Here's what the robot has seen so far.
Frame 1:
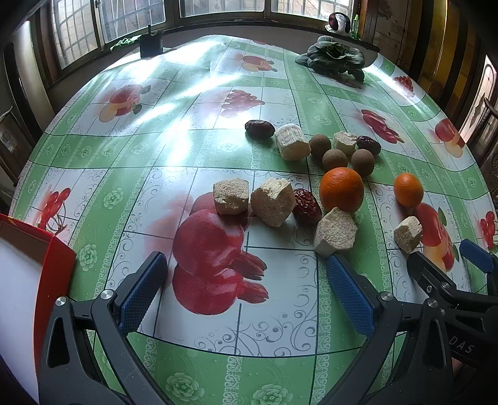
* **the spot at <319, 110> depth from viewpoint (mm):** 228
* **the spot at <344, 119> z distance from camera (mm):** 219
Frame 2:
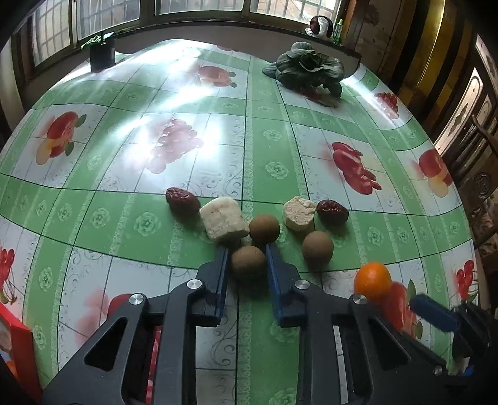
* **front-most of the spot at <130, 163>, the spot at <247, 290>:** spot at <247, 290>
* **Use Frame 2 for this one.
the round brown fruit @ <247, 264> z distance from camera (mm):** 108
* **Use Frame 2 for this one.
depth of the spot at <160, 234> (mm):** 131
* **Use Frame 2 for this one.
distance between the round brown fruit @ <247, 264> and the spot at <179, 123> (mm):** 188
